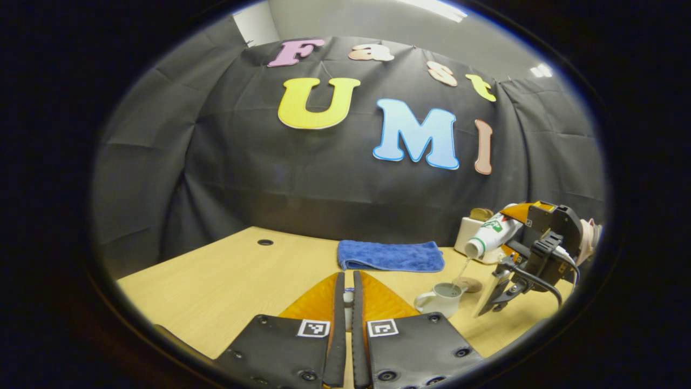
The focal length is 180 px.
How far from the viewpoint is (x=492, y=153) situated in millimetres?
657

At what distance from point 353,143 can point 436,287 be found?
60.4cm

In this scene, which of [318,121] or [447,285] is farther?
[318,121]

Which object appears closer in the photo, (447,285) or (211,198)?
(447,285)

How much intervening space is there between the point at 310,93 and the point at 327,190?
493mm

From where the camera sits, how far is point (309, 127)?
614mm

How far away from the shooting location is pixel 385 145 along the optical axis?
65.3 centimetres

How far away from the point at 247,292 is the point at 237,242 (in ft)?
0.986

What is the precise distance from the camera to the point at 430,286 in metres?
0.367

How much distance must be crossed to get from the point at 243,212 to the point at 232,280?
1.536ft

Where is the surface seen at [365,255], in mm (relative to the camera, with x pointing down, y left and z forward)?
(198, -50, 508)

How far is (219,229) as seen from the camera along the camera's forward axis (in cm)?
63.4

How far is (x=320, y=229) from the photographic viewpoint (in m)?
0.688

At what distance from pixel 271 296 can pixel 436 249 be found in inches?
22.05

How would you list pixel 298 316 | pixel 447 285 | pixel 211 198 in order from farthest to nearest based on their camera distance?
pixel 211 198 > pixel 447 285 > pixel 298 316

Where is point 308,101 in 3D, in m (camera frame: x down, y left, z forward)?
(-0.466, 0.173, 0.618)

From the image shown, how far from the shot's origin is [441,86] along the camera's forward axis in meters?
0.636

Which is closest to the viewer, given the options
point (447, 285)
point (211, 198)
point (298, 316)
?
point (298, 316)

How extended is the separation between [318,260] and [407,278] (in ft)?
0.873

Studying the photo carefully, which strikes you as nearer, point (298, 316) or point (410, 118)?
point (298, 316)

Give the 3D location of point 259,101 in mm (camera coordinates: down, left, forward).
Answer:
(-482, 396, 578)

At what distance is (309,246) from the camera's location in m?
0.600

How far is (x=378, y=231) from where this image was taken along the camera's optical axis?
26.97 inches
